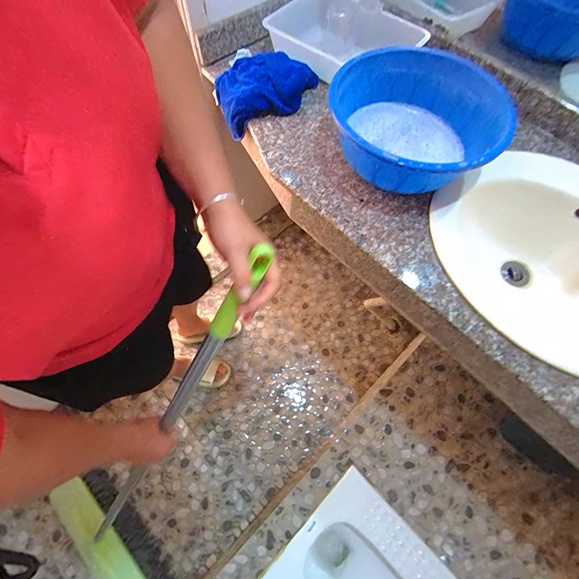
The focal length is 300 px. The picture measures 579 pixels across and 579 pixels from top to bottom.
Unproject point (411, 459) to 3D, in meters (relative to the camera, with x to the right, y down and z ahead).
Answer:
(0.363, 0.505, 0.900)

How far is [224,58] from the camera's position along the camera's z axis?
2.254 ft

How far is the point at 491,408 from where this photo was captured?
960 millimetres

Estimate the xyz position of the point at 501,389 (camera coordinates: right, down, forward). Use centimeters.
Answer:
(36.6, 17.3, 52.3)

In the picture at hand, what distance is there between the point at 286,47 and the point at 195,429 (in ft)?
3.796

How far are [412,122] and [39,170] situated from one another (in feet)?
2.082

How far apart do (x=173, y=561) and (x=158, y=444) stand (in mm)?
689

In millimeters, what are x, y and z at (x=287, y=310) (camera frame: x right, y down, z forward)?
(-8, 86, 1215)

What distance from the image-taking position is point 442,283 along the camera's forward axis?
1.656 feet

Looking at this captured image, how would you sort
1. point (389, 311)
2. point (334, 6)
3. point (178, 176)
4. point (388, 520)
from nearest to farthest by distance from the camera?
point (178, 176), point (334, 6), point (388, 520), point (389, 311)

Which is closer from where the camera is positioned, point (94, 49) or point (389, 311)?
point (94, 49)

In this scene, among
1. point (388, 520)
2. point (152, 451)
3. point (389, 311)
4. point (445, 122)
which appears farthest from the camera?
point (389, 311)

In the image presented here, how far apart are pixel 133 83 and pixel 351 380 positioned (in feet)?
3.565

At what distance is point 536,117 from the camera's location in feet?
2.121

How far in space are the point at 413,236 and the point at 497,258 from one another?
26.3cm

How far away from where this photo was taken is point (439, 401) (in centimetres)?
96.7

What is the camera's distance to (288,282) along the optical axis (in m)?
1.261

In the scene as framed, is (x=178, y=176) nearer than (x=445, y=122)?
Yes

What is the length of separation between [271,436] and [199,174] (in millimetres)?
968

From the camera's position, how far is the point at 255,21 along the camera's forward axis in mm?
682

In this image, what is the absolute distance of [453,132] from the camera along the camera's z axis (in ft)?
1.952

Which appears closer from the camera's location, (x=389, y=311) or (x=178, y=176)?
(x=178, y=176)

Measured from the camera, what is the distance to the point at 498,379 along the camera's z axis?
51.0 centimetres
